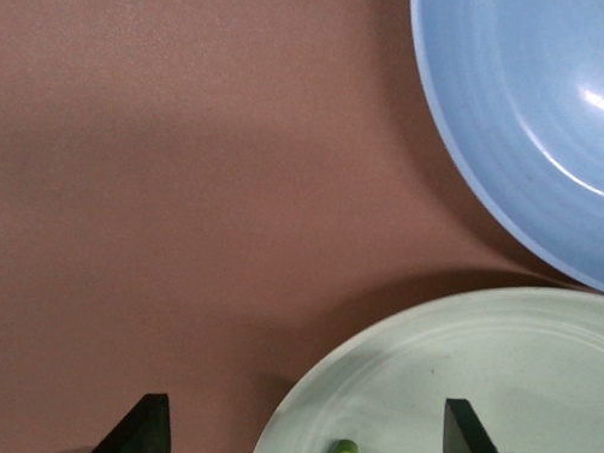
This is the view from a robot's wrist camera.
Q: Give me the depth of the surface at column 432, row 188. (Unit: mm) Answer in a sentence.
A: The distance between the lens and the surface at column 432, row 188 is 167 mm.
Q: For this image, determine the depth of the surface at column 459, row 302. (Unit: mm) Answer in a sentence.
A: The depth at the surface at column 459, row 302 is 143 mm.
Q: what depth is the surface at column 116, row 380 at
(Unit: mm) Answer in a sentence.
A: The range from the camera to the surface at column 116, row 380 is 199 mm.
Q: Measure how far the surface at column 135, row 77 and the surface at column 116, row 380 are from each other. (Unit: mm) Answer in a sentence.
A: In the real scene, the surface at column 135, row 77 and the surface at column 116, row 380 are separated by 123 mm, point to point.
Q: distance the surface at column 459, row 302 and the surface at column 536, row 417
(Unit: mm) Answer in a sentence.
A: Between the surface at column 459, row 302 and the surface at column 536, row 417, the distance is 69 mm.
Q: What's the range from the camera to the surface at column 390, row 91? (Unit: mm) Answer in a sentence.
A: Measured from the camera, the surface at column 390, row 91 is 165 mm away.
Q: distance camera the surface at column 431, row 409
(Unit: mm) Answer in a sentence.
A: In camera coordinates, the surface at column 431, row 409 has a depth of 175 mm.
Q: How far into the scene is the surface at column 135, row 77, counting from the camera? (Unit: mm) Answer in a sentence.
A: The surface at column 135, row 77 lies at roughly 179 mm from the camera.
